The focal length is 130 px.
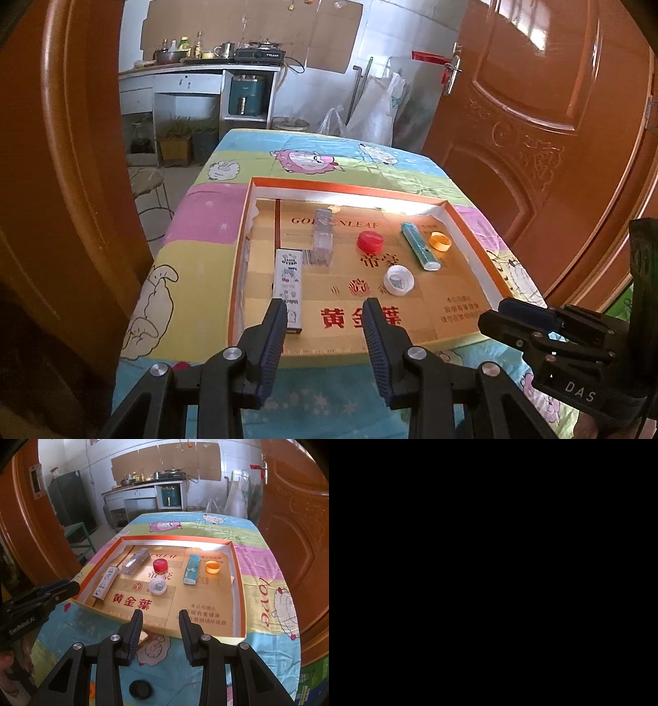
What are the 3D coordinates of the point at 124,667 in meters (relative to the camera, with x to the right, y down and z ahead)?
(-0.055, 0.133, 0.139)

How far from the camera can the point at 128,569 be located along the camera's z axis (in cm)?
26.0

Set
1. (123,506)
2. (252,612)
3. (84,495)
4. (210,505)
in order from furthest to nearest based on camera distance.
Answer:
1. (84,495)
2. (123,506)
3. (210,505)
4. (252,612)

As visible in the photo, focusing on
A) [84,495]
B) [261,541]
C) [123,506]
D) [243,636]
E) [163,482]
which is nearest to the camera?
[243,636]

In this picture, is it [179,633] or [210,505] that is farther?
[210,505]

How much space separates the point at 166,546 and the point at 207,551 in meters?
0.108

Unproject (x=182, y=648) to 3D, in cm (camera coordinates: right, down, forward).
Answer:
(2.5, 10.3, 15.3)

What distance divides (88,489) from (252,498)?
9.555 feet

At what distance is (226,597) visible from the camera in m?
0.201

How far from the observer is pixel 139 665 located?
0.140 meters

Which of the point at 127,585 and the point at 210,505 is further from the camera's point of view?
the point at 210,505

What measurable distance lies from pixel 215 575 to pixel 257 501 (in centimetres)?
147.0

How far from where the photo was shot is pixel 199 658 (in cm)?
6.2

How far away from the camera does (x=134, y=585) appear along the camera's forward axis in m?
0.244

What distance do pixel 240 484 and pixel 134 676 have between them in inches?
58.13

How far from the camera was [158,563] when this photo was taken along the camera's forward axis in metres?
0.263

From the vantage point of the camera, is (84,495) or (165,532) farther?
(84,495)

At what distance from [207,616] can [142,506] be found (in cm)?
206.5

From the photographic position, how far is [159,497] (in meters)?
1.510

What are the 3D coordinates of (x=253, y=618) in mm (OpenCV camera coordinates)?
(147, 73, 166)

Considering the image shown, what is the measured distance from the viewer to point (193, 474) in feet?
4.832

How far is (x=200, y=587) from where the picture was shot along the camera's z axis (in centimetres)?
22.3

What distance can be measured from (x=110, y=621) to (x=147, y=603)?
0.072 meters
